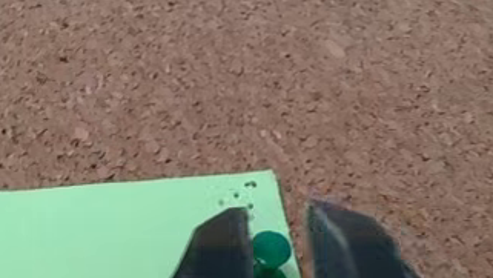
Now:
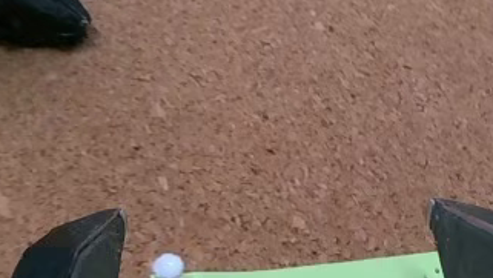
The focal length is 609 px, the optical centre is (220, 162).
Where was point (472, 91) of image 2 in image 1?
[306, 0]
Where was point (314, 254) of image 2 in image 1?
[92, 167]
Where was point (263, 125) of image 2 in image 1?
[60, 33]
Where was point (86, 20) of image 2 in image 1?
out of view
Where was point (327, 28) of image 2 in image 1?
out of view
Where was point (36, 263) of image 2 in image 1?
on the gripper
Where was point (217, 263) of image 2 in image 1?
out of view
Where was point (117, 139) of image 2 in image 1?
out of view
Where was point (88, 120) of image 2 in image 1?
out of view
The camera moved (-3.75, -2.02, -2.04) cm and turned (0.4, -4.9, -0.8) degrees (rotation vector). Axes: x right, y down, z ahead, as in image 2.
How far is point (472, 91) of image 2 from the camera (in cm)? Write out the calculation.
Same point in image 1: (306, 0)
Lens distortion: small
Without the rotation = (306, 0) rotated by (-0.4, 4.9, 0.8) degrees = (362, 4)
Disparity in x = 362 - 472 = -110 px
Pixels from centre = 362 - 220 = 142 px
Depth = (focal length * move right - pixels from centre * move ahead) / disparity = (609 * (-3.75) - 142 * (-2.04)) / (-110) = (-2283.75 - (-289.68)) / (-110) = -1994.07 / (-110) = 18.1 cm
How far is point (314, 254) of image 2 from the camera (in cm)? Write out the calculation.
Same point in image 1: (92, 167)
Lens distortion: small
Without the rotation = (92, 167) rotated by (-0.4, 4.9, 0.8) degrees = (145, 170)
Disparity in x = 145 - 314 = -169 px
Pixels from centre = 145 - 220 = -75 px
Depth = (focal length * move right - pixels from centre * move ahead) / disparity = (609 * (-3.75) - (-75) * (-2.04)) / (-169) = (-2283.75 - 153) / (-169) = -2436.75 / (-169) = 14.4 cm
